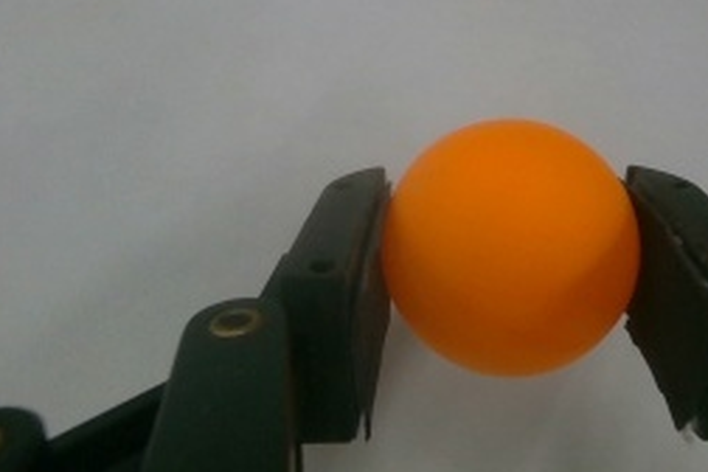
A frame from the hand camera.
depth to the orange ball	0.071 metres
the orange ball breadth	0.035 metres
